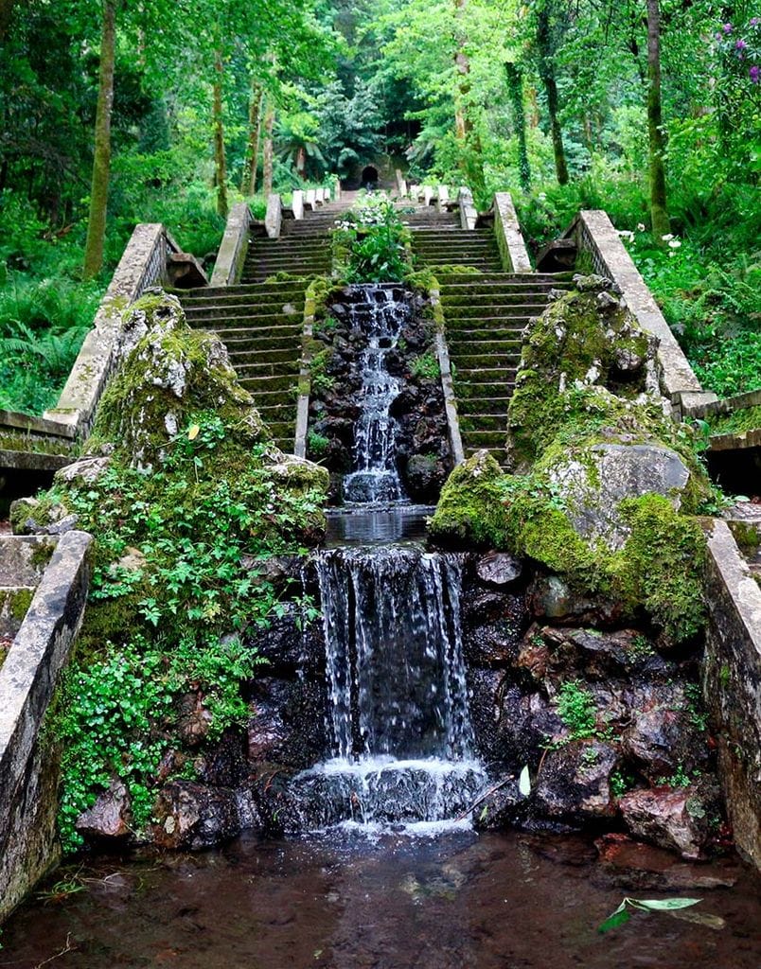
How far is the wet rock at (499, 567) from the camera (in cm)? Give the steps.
Opposite edges: (475, 569), (522, 569)
Actual span ≈ 35.8 cm
Apparent span = 522 - 475 = 47 px
Focal length ≈ 780 px
Depth = focal length × actual span / apparent span = 780 × 35.8 / 47 = 594.1 cm
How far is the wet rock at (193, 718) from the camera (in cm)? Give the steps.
Opposite edges: (199, 691), (191, 746)
Actual span ≈ 37.1 cm
Apparent span = √((199 - 191)² + (746 - 691)²) = 56 px
Depth = focal length × actual span / apparent span = 780 × 37.1 / 56 = 516.8 cm
